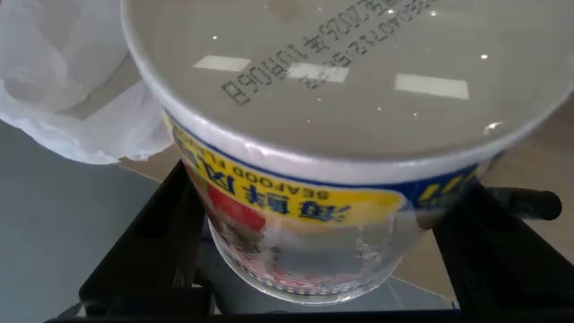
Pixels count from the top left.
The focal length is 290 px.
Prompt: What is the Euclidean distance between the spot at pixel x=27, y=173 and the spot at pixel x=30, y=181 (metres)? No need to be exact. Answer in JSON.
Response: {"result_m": 0.03}

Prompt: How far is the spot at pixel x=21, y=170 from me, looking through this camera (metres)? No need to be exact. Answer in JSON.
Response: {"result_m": 1.01}

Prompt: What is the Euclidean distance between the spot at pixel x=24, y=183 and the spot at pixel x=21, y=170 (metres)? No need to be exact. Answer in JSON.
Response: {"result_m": 0.05}

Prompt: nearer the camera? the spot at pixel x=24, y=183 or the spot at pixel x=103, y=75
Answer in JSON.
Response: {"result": "spot at pixel x=103, y=75"}

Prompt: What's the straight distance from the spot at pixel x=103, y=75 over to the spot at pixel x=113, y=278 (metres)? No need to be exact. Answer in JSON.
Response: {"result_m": 0.45}

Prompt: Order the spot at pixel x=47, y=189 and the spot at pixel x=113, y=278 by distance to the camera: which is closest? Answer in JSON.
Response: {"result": "spot at pixel x=113, y=278"}

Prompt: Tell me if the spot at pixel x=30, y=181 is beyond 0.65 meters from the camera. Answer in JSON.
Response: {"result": true}

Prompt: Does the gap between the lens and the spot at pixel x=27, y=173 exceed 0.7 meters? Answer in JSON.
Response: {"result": true}

